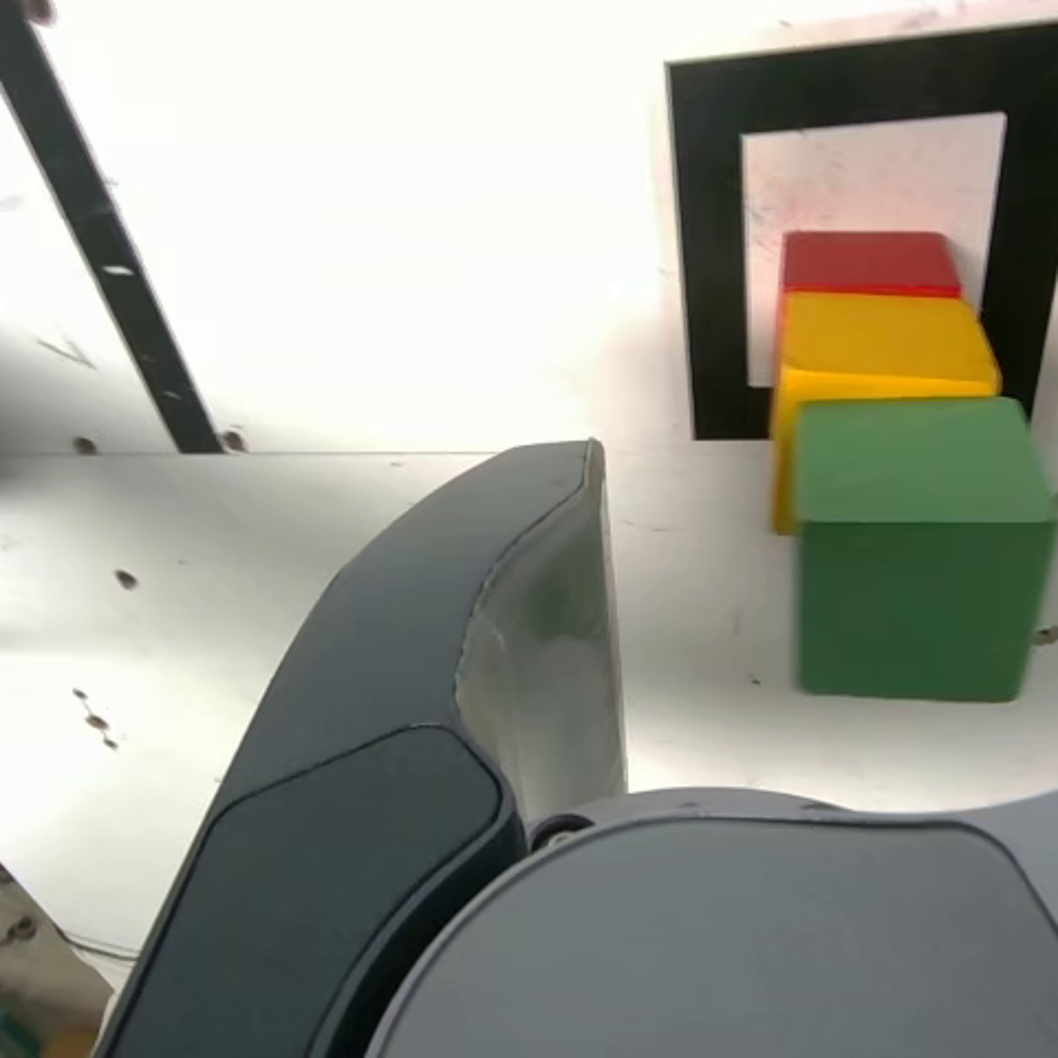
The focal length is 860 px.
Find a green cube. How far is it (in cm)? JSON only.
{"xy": [926, 505], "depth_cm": 13.6}
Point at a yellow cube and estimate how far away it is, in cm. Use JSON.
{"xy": [854, 347], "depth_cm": 17.1}
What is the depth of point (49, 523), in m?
0.351
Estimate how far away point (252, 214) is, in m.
0.252
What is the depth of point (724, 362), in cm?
25.2
